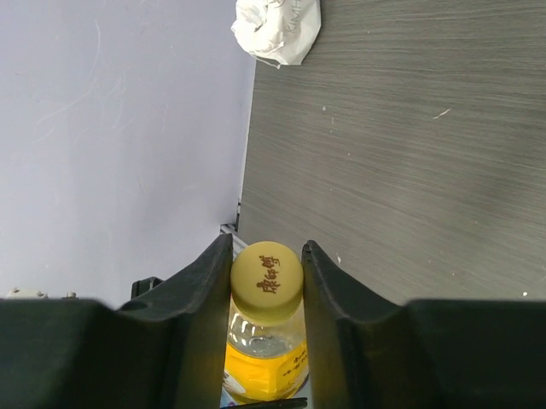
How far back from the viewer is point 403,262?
0.504 m

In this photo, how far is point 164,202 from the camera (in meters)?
0.786

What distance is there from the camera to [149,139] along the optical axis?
27.97 inches

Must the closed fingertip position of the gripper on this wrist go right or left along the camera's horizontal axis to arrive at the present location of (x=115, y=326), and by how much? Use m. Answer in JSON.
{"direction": "left", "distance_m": 0.018}

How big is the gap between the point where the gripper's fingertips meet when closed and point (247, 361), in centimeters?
6.7

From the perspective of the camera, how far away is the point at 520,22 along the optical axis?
36.1 centimetres

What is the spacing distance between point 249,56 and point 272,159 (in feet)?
0.876

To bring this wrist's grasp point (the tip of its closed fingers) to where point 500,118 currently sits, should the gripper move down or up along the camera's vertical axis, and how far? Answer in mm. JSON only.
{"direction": "up", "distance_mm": 117}

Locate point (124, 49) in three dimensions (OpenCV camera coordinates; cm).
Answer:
(-28.0, -29.0, 62.0)

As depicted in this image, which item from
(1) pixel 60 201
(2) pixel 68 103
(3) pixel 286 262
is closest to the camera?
(3) pixel 286 262

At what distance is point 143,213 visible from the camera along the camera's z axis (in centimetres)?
76.3

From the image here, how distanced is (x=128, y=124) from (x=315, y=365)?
681 mm

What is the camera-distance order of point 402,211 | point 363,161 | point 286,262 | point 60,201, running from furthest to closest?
point 60,201, point 363,161, point 402,211, point 286,262

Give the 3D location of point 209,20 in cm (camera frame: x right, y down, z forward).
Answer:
(-13.6, -38.6, 69.7)

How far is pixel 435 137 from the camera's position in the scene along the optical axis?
1.459 ft

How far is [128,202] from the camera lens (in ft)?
2.398

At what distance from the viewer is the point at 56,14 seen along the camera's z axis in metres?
0.542

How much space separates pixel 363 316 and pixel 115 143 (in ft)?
2.323

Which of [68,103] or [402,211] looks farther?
[68,103]

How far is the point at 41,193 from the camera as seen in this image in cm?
62.1

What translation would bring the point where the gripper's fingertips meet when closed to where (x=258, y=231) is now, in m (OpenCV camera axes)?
(-0.035, 0.046, 0.636)

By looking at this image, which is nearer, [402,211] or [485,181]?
[485,181]

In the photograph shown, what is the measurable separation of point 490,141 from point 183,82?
1.909 ft

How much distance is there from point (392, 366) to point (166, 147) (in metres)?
0.755

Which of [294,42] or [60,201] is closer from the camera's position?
[294,42]

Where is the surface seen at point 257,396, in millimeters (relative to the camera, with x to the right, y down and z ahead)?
(-11, 124, 213)

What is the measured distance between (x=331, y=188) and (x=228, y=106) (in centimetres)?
35.8
